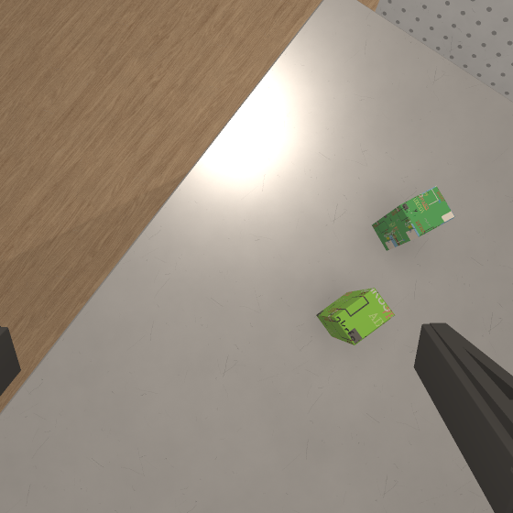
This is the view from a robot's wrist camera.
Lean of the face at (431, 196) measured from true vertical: 90 degrees
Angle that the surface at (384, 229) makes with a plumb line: 0 degrees
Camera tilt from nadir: 7 degrees
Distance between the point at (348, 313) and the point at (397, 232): 94 millimetres
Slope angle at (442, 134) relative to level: 0 degrees
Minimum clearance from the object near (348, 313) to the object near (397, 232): 53 millimetres
